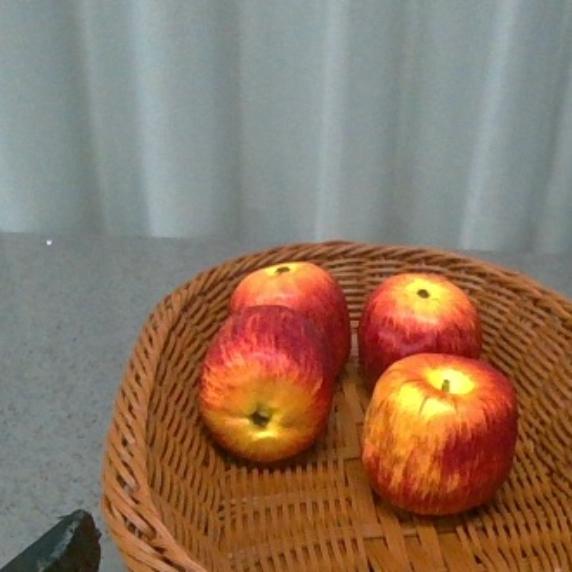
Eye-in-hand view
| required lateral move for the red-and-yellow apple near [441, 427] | right |
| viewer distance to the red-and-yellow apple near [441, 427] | 278 millimeters |
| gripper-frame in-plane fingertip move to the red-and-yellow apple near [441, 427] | right 42 millimeters and down 87 millimeters |
